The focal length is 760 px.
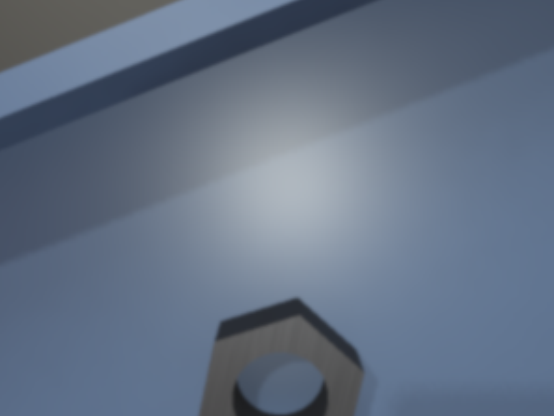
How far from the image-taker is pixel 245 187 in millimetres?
204

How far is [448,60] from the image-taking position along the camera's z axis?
0.20m

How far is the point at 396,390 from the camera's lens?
0.21m

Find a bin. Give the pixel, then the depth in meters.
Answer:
(431, 180), 0.204 meters

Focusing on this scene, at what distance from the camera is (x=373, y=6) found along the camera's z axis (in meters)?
0.20

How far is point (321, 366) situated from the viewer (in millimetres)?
189

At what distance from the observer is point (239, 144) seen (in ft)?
0.67

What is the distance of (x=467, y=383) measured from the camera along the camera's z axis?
210mm

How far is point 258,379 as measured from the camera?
210 mm
